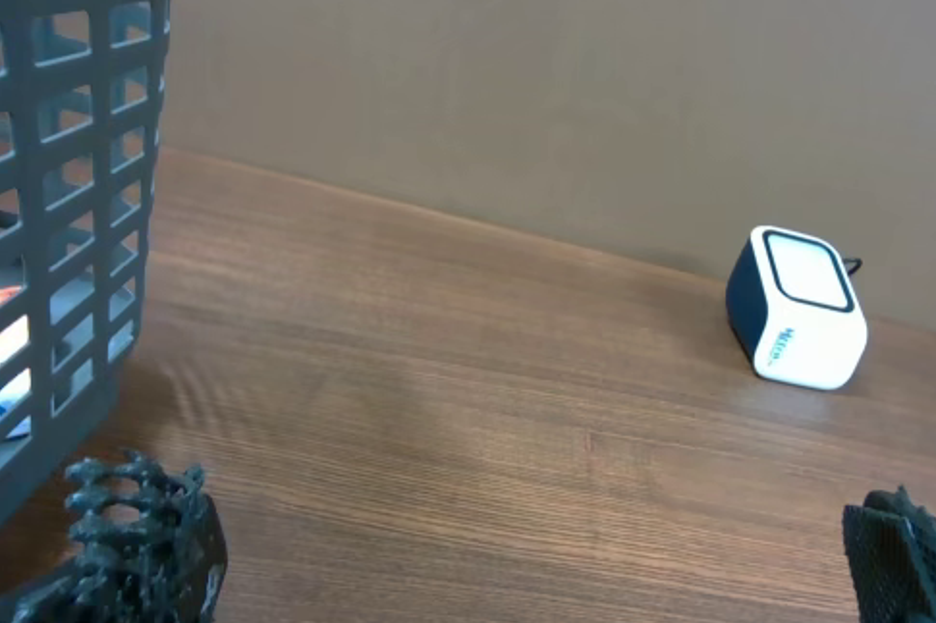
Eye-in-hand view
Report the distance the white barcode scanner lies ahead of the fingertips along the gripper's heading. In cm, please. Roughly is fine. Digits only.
36
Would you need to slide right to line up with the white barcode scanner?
Yes
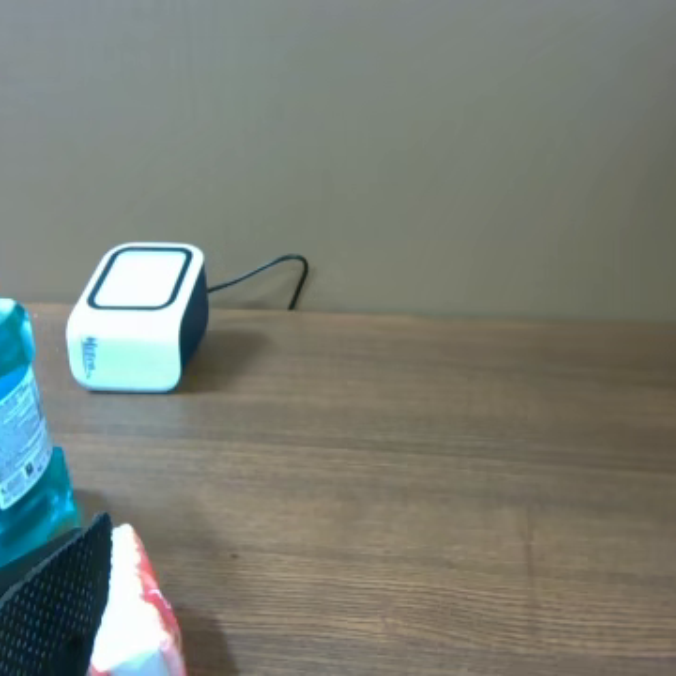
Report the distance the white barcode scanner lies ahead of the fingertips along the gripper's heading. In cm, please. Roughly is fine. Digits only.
36
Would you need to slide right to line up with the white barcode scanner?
No
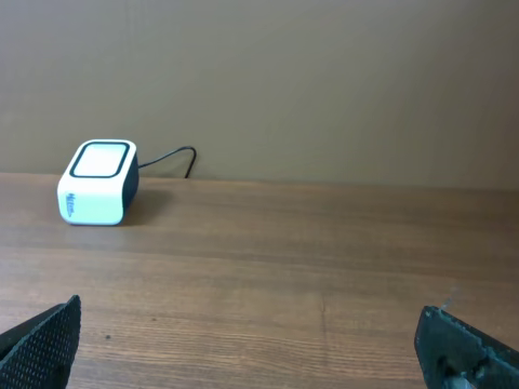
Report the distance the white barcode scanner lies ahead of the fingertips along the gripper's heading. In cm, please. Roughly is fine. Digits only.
36
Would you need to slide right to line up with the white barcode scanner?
No
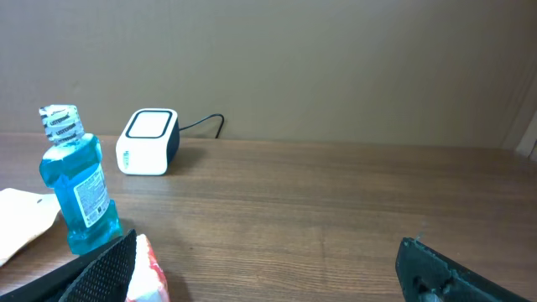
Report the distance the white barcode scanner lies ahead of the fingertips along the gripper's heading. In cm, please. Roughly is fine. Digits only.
36
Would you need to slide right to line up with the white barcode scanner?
No
